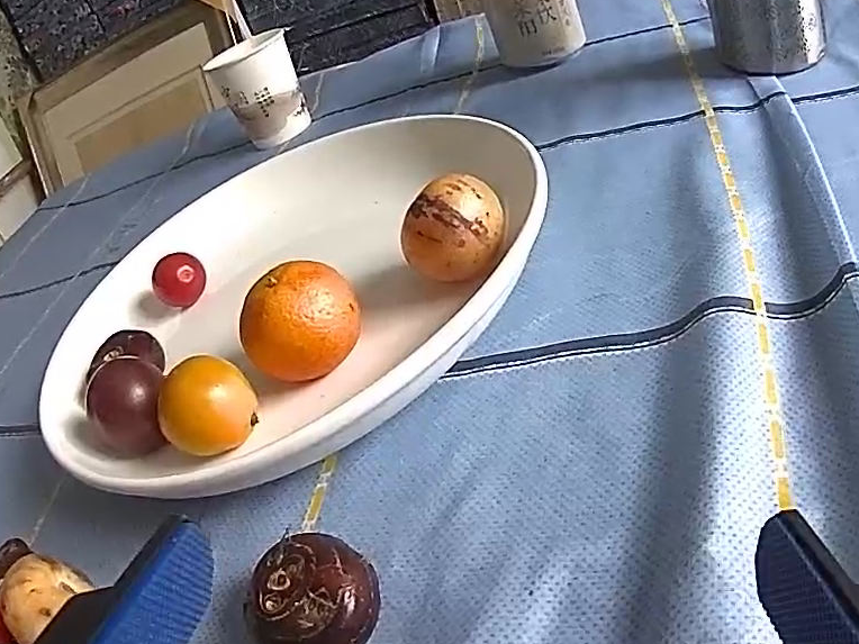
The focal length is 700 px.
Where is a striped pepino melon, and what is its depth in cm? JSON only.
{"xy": [452, 227], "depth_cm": 25.7}
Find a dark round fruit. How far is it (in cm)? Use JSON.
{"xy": [315, 601], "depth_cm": 17.5}
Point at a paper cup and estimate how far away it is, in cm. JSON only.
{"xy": [259, 90], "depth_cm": 50.3}
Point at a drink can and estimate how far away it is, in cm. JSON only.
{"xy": [531, 2], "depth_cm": 43.9}
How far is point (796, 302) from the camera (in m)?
0.23
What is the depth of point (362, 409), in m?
0.20
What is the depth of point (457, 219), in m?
0.26
